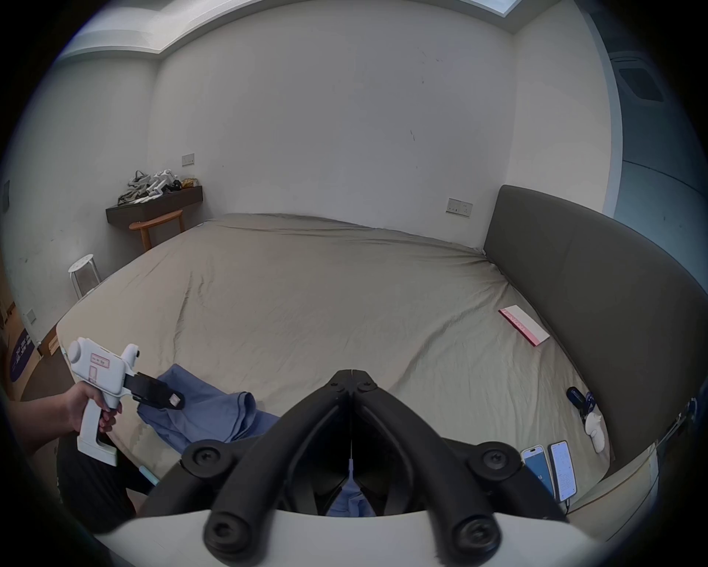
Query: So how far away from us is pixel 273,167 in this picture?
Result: 4.1 feet.
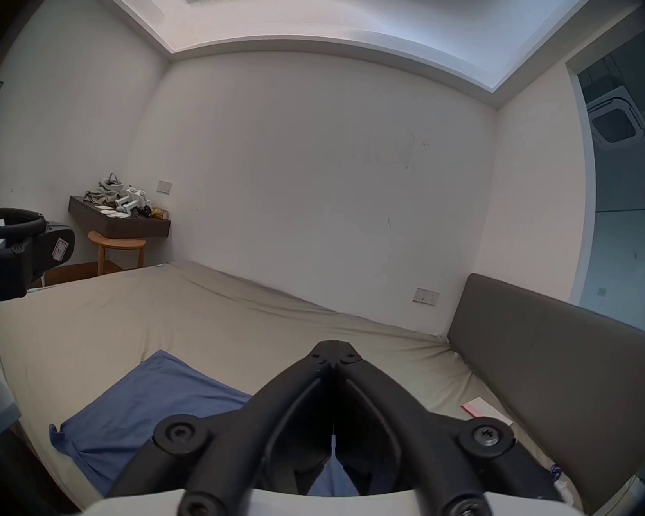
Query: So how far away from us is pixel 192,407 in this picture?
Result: 1.4 feet.
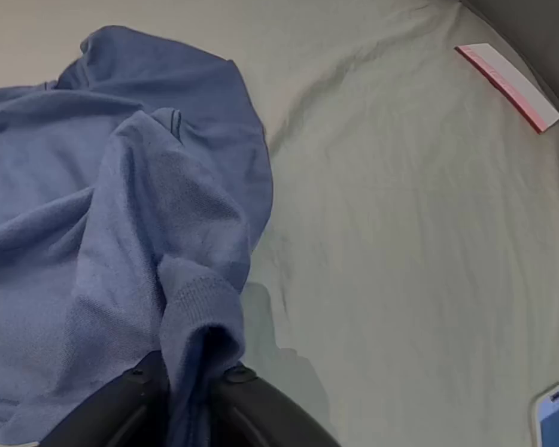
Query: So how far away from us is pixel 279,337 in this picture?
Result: 0.7 feet.
